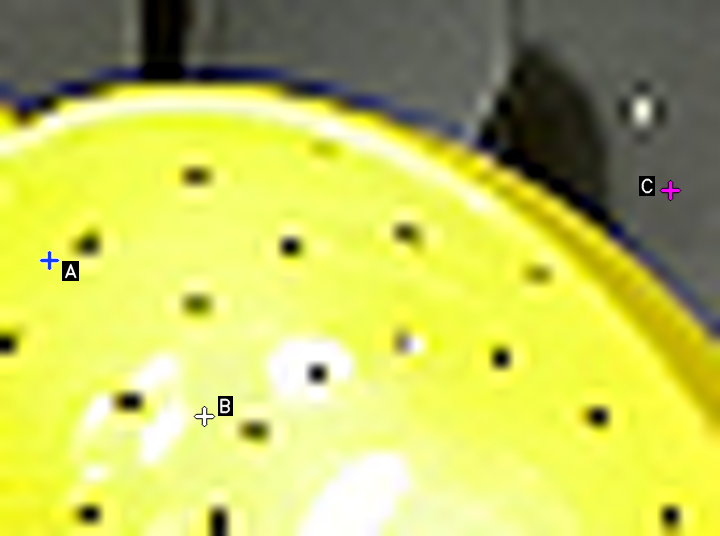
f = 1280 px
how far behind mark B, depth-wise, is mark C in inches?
11.2 inches
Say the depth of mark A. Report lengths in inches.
5.9 inches
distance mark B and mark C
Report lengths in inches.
12.4 inches
